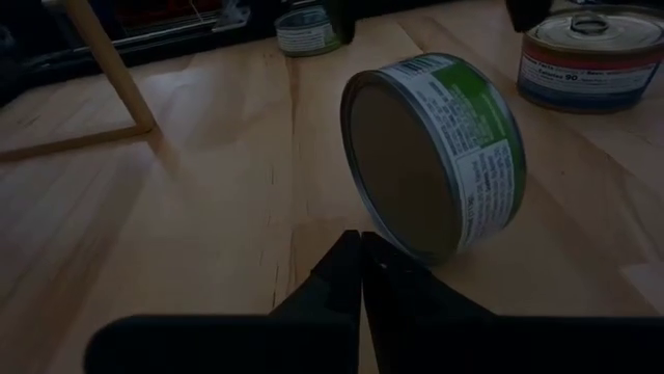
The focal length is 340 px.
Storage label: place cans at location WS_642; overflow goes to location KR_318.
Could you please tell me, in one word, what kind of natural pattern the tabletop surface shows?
Woodgrain

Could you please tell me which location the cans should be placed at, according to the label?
The cans should be placed at location WS_642.

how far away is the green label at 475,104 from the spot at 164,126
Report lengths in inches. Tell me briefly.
Somewhere around 11.4 in.

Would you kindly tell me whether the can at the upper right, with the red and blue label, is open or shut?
The can at the upper right is shut.

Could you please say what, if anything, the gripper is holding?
The gripper does not appear to be holding anything.

